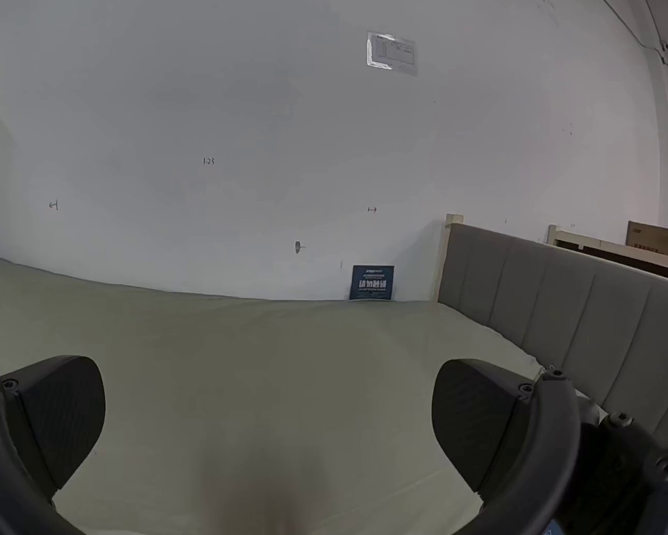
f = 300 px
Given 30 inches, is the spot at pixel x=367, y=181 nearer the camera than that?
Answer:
nope
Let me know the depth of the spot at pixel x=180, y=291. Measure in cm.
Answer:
98.3
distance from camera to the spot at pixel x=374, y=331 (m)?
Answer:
0.872
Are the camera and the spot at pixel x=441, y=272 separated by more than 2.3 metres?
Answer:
nope
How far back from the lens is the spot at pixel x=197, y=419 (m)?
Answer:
0.426
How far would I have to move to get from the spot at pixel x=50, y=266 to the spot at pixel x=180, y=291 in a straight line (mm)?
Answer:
585
